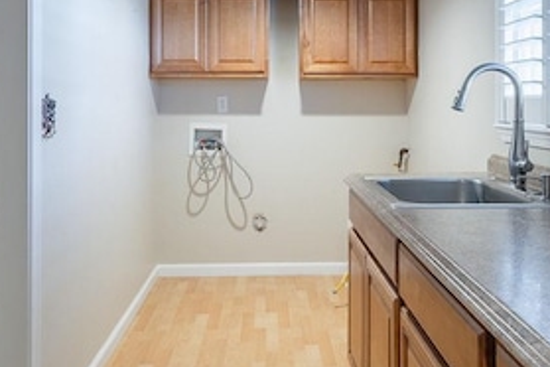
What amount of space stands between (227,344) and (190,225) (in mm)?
1208

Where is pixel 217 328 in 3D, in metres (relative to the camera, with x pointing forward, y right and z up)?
(3.17, -0.31, -0.78)

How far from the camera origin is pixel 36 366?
1.95 meters

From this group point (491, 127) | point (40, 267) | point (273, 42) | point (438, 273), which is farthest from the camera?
point (273, 42)

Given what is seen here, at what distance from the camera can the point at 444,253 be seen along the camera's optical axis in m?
1.21

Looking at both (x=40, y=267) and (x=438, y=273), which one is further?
(x=40, y=267)

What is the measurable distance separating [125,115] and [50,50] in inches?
42.9

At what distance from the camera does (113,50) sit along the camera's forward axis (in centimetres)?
275

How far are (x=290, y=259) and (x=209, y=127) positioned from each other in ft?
3.70

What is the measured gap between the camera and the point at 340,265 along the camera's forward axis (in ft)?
13.3

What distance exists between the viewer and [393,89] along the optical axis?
152 inches

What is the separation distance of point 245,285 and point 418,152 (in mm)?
1489

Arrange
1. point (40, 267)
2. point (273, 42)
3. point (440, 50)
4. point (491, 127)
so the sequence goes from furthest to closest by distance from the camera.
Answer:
point (273, 42) > point (440, 50) > point (491, 127) > point (40, 267)

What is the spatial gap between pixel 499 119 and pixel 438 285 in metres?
1.31

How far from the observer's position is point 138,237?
11.4ft

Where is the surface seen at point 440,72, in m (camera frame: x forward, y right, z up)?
(3.12, 0.99, 0.67)

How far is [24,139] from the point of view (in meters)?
1.80

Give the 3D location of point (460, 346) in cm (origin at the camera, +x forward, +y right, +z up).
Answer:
(112, 37, -31)

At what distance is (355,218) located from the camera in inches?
90.4

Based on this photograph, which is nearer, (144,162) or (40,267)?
(40,267)

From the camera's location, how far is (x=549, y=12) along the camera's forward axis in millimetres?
1816

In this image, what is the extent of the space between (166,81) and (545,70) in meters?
2.63

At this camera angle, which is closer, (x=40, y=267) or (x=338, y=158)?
(x=40, y=267)
